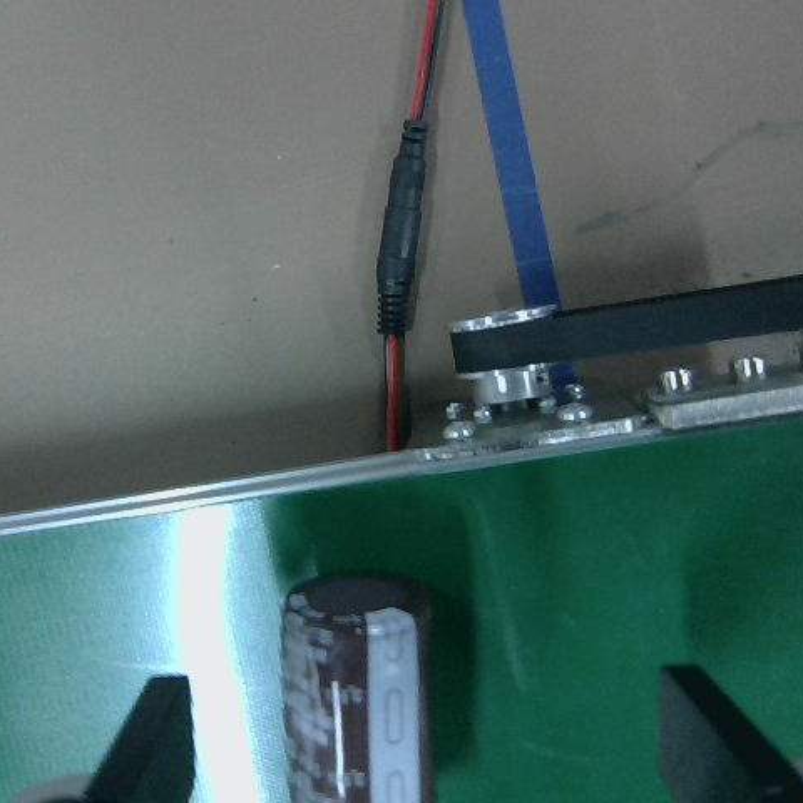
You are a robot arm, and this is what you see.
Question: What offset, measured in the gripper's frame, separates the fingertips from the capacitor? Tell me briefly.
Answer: Go 13 mm left, 15 mm up and 6 mm back.

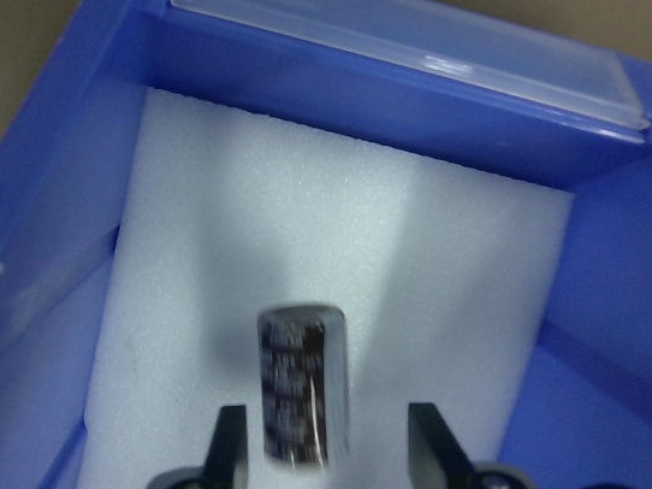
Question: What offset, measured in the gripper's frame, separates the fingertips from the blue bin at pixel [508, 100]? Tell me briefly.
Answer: Go 59 mm right, 98 mm up and 25 mm forward.

